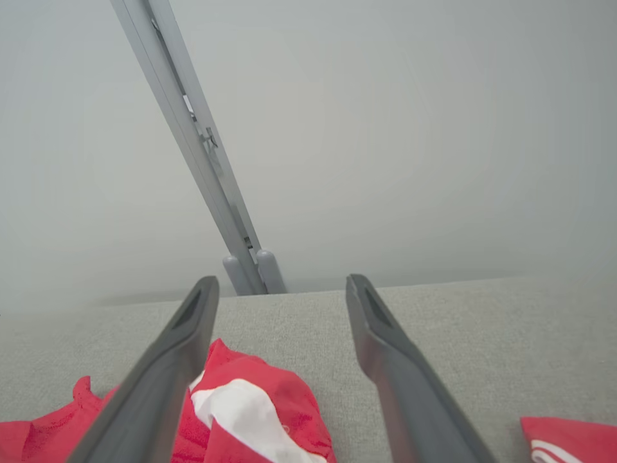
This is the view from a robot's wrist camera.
**Next: depth of the point at (275, 278) minus depth of the point at (547, 325).
(A) 26.0 cm
(B) 37.3 cm**
(B) 37.3 cm

**closer one? the point at (375, 314) / the point at (248, 15)
(A) the point at (375, 314)
(B) the point at (248, 15)**
(A) the point at (375, 314)

**What's the length of the vector from the point at (275, 278) to the point at (547, 325)?
(A) 25.9 cm
(B) 88.1 cm
(C) 47.7 cm**
(C) 47.7 cm

